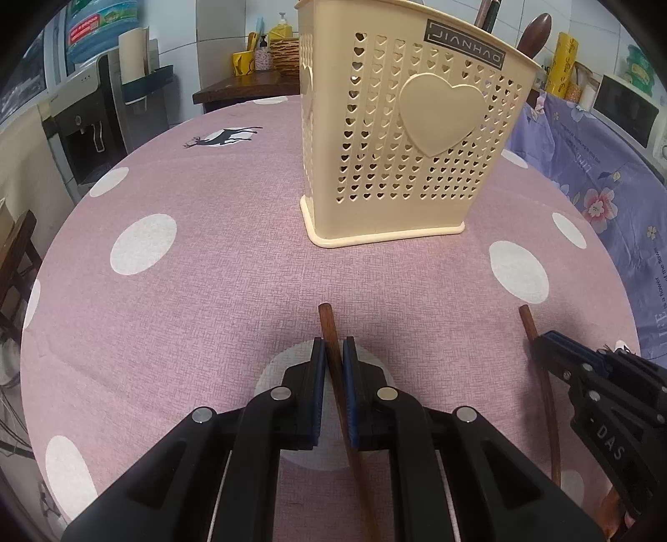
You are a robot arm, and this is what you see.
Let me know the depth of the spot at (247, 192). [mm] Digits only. 205
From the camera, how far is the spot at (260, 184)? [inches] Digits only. 8.4
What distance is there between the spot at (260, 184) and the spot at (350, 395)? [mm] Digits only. 196
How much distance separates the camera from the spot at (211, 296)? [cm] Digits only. 14.2
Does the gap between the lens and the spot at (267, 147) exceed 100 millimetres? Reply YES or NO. YES
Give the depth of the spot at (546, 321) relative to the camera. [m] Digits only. 0.147
